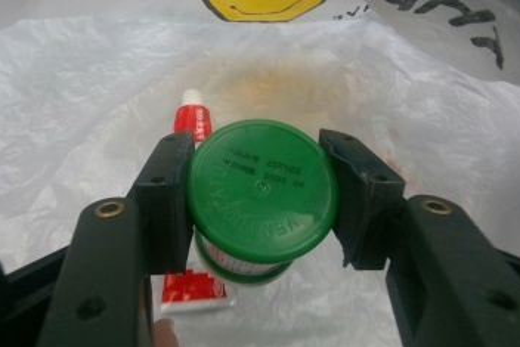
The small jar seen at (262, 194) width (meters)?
Close to 0.035 m.
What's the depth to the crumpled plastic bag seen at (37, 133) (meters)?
About 0.186 m from the camera.
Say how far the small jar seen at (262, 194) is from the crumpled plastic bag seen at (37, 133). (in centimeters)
They're about 17.0 cm apart.
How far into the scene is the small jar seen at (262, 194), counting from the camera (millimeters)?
That's 73 mm.
